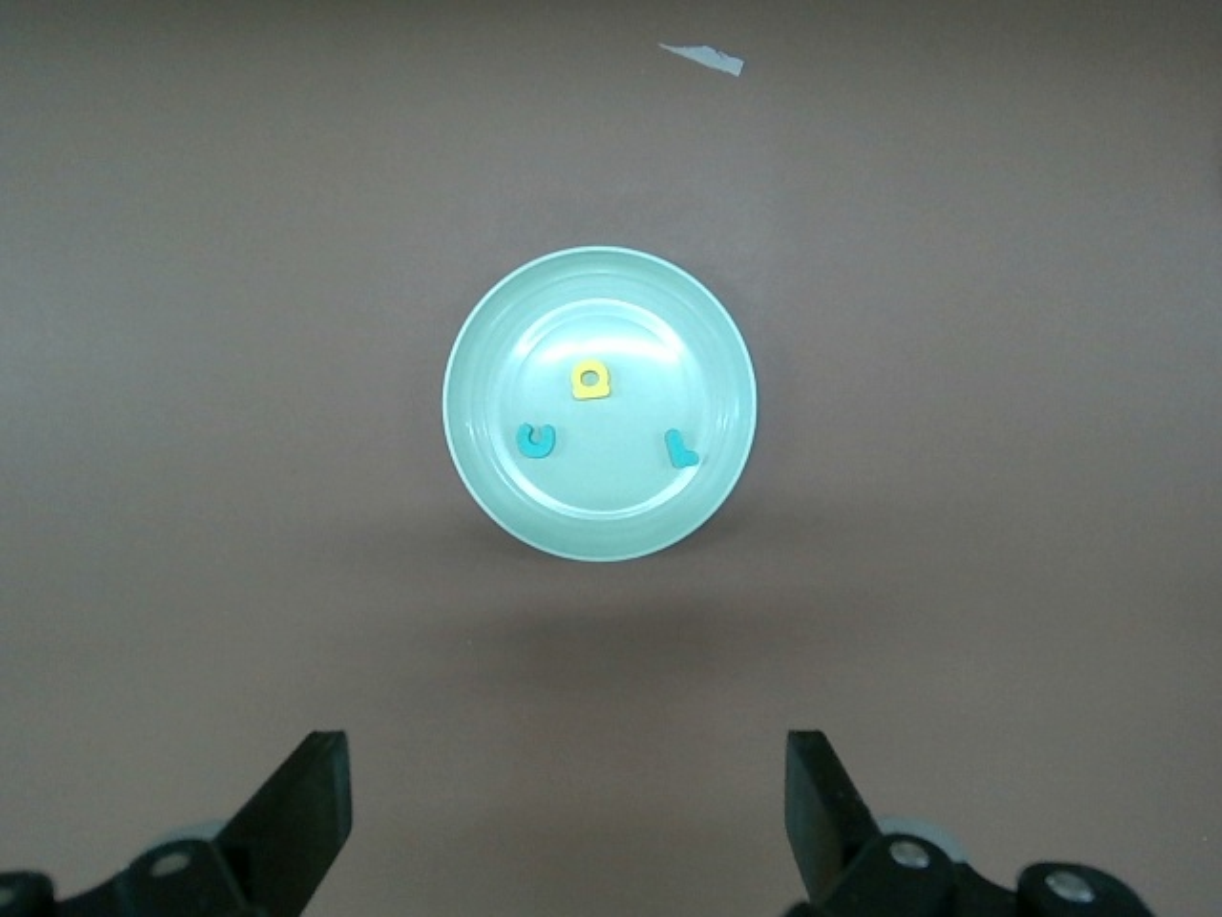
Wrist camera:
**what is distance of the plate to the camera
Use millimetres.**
It's roughly 482 mm from the lens.

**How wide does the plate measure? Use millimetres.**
I'd say 197 mm.

